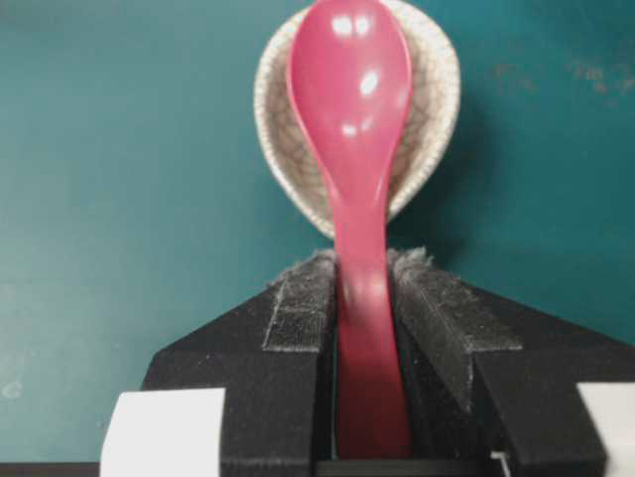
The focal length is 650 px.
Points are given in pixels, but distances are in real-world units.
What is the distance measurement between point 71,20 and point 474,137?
16.5 centimetres

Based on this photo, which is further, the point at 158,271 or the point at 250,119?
the point at 250,119

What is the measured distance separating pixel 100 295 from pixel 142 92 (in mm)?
81

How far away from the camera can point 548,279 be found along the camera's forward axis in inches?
7.52

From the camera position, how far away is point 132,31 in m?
0.252

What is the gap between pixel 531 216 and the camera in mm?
202

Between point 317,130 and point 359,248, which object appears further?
point 317,130

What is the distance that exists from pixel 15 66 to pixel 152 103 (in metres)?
0.060

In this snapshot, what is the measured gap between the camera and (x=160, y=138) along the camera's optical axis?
226 millimetres

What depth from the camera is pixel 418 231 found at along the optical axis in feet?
0.661

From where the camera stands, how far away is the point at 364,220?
0.577 feet

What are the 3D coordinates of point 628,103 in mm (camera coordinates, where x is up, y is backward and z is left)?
(49, -220, -107)

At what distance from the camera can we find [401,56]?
0.649 ft

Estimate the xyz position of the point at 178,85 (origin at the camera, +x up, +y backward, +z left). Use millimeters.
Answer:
(60, -237, 50)

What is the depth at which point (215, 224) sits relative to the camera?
0.208 metres

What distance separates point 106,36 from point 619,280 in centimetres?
20.4

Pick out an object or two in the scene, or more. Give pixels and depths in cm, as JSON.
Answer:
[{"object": "spoon", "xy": [349, 99], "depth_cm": 19.8}]

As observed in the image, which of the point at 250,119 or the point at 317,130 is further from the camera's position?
the point at 250,119
